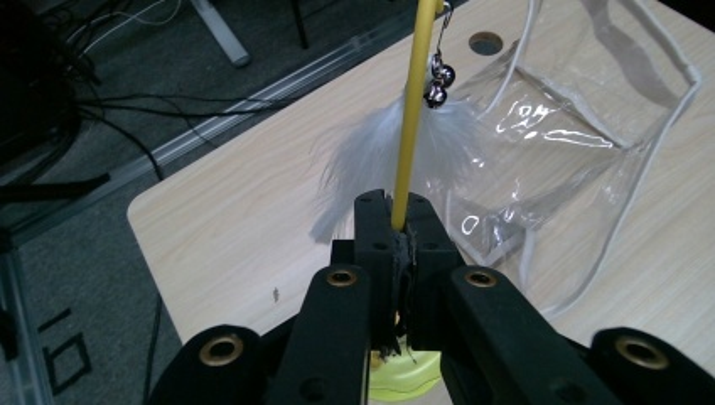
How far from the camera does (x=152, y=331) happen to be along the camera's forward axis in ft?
3.334

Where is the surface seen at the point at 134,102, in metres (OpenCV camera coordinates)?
(-0.852, -0.384, 1.385)

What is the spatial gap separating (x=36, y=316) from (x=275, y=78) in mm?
1070

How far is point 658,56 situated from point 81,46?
1.958 metres

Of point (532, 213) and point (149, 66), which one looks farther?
point (149, 66)

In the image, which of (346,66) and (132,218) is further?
(346,66)

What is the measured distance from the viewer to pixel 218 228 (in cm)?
44.9

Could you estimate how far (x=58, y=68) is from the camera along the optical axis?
1370mm

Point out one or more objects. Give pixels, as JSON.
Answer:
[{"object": "feather", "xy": [371, 152]}, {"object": "yellow wire", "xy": [410, 127]}]

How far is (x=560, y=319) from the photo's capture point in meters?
0.376

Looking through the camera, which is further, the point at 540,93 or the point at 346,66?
the point at 346,66

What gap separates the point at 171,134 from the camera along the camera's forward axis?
1308mm

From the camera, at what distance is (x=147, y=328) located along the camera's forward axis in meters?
1.022

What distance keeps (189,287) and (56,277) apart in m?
1.016

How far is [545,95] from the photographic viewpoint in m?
0.491

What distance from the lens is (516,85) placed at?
0.500m

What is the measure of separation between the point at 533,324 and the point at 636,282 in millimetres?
425

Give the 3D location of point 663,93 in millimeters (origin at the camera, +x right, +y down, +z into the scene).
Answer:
(254, -91, 301)
